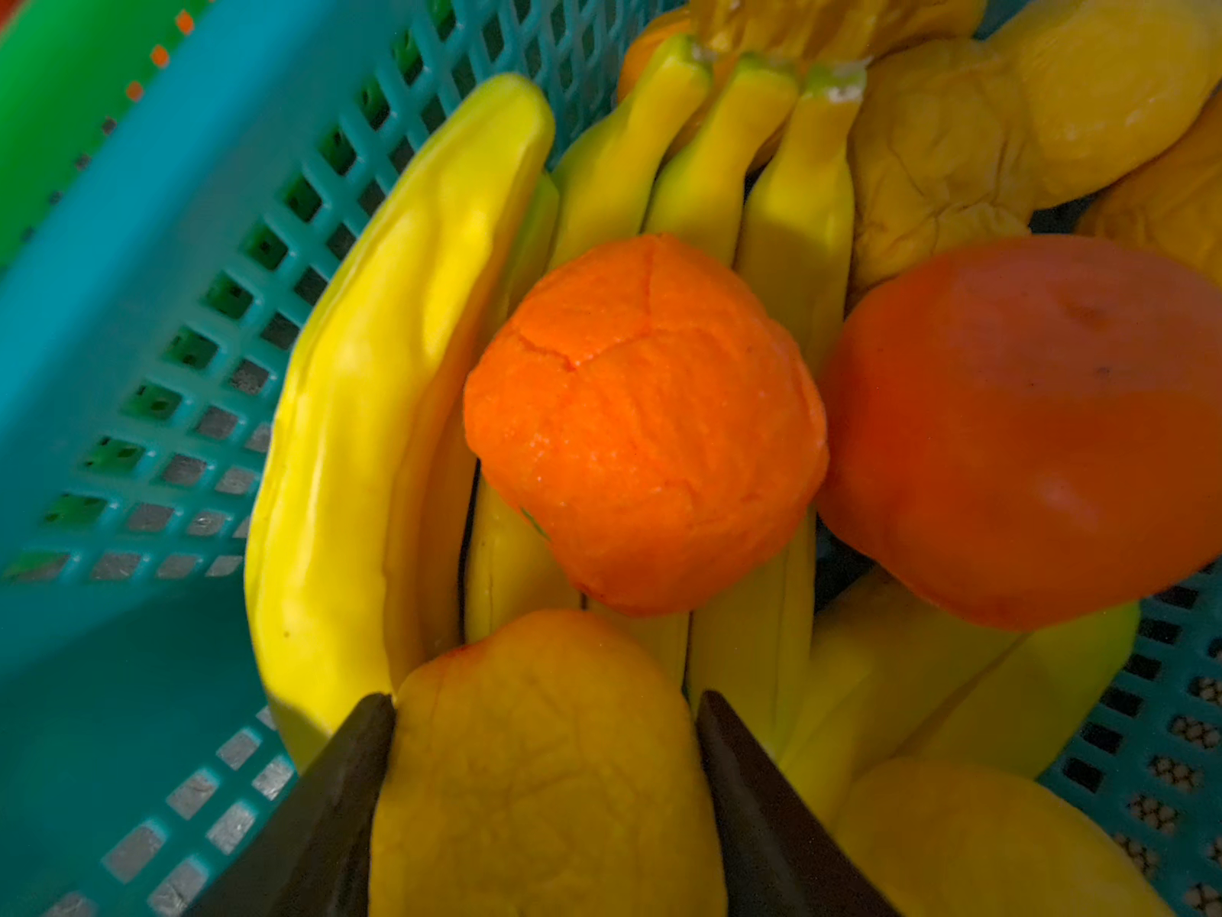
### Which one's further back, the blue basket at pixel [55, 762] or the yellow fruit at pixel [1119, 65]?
The yellow fruit

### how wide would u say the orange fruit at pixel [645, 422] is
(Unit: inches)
Roughly 1.9 inches

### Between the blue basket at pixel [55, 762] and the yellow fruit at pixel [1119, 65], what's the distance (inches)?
Roughly 11.1 inches

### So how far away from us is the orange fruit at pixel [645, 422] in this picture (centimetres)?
Roughly 7.9 centimetres

